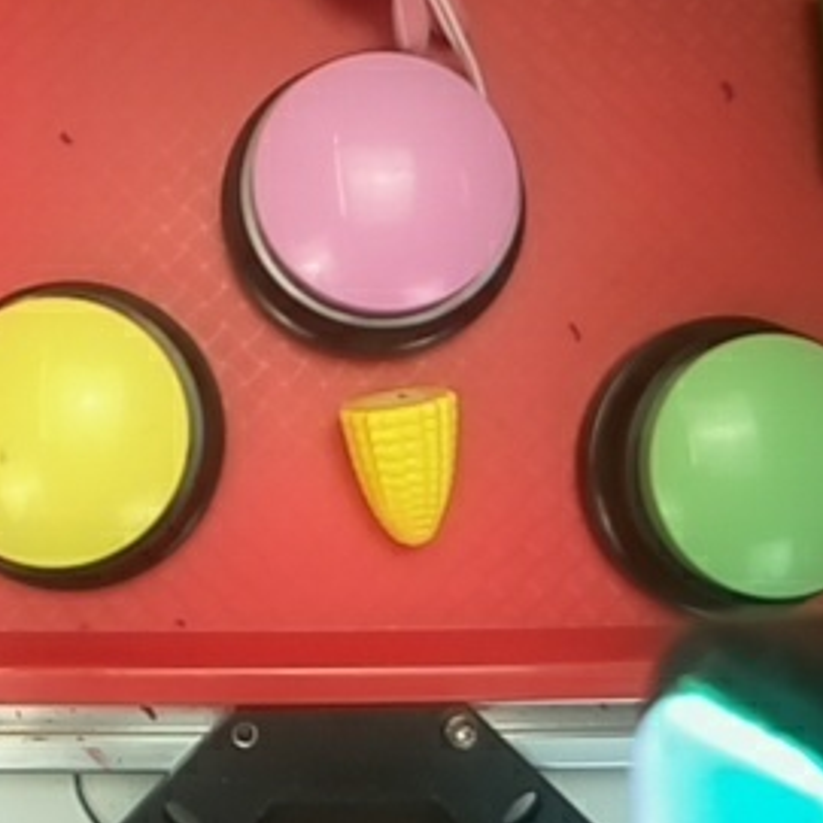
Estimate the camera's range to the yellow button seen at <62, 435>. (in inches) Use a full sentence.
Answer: The yellow button seen at <62, 435> sits 10.1 in from the camera.
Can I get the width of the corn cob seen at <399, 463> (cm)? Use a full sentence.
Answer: From the image, the width of the corn cob seen at <399, 463> is estimated at 2.7 cm.
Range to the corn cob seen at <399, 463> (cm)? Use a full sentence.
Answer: The corn cob seen at <399, 463> has a depth from the camera of 26.8 cm.
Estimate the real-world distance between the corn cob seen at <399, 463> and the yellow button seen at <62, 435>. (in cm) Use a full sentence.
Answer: The yellow button seen at <62, 435> lies at a distance from the corn cob seen at <399, 463> of about 8.9 cm.
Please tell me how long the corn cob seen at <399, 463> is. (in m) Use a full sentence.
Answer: Lengthwise, the corn cob seen at <399, 463> comes in at around 0.043 m.
